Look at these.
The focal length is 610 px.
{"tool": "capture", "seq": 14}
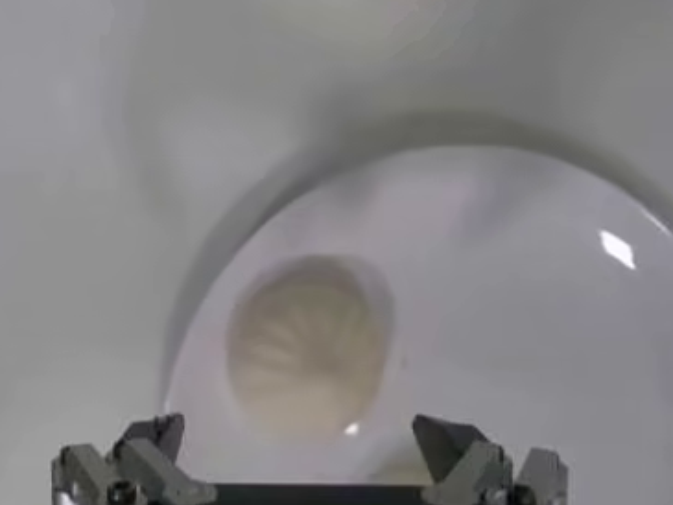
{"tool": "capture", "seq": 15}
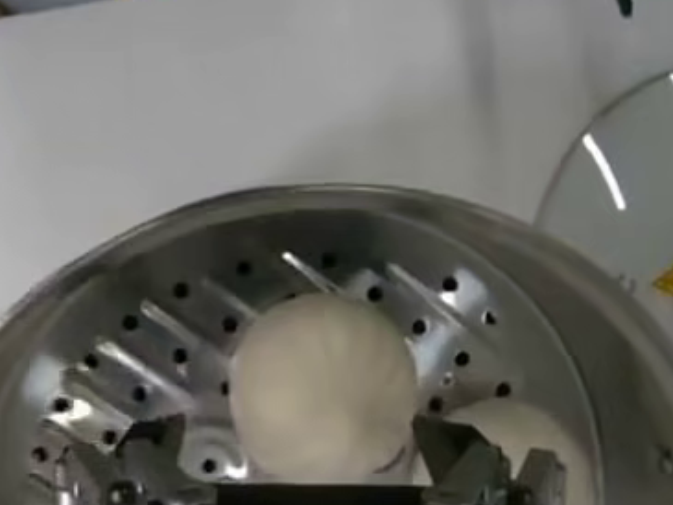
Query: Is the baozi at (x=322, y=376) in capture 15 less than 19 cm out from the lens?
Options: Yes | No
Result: No
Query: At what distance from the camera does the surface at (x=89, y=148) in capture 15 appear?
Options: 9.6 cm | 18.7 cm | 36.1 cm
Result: 36.1 cm
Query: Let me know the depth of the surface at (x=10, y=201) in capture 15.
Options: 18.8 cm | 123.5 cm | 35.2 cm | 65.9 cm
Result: 35.2 cm
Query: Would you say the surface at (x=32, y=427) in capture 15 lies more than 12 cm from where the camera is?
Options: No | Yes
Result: Yes
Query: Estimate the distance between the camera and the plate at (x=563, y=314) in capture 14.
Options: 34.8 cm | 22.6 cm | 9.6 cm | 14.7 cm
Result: 34.8 cm
